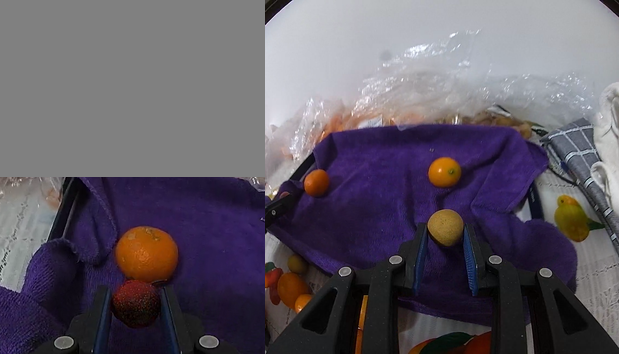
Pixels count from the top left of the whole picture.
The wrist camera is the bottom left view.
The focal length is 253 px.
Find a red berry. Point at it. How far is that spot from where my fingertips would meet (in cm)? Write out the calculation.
Where the fingertips would meet: at (134, 295), depth ~ 13.1 cm
Red berry: at (136, 303), depth ~ 11.1 cm
Forward = object depth - fingertip depth = 11.1 - 13.1 = -2.0 cm
Right of the fingertips ~ 0.1 cm
Down from the fingertips ~ -0.2 cm
Total distance = sqrt(forward**2 + right**2 + down**2) = sqrt((-2.0)**2 + 0.1**2 + (-0.2)**2) = 2.0 cm
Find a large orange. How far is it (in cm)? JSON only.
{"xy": [146, 253], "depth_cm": 15.3}
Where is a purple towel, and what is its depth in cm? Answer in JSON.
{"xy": [221, 241], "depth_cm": 22.0}
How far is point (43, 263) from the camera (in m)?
0.123
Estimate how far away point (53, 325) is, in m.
0.103
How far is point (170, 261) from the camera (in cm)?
15.9
